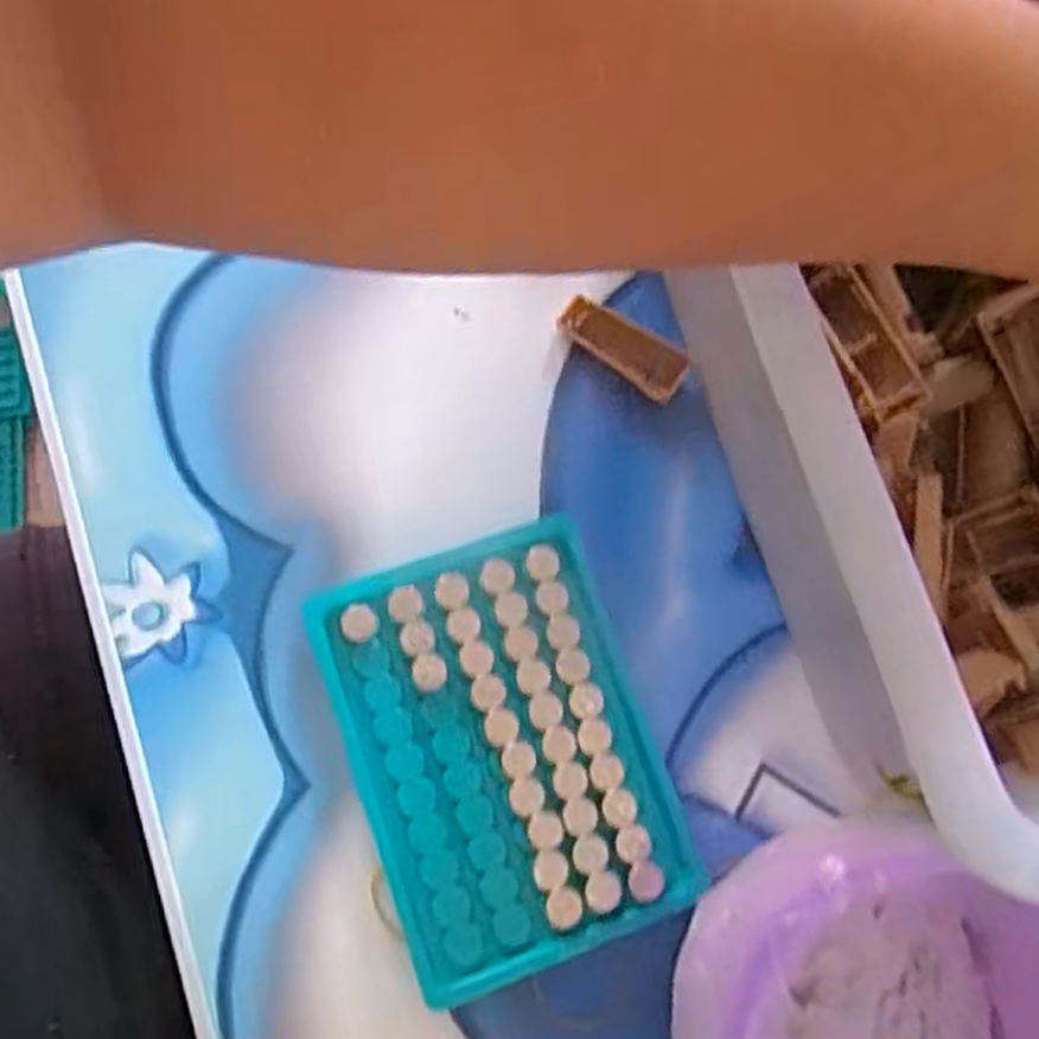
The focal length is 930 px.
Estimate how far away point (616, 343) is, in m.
0.334
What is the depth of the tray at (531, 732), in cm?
30.0
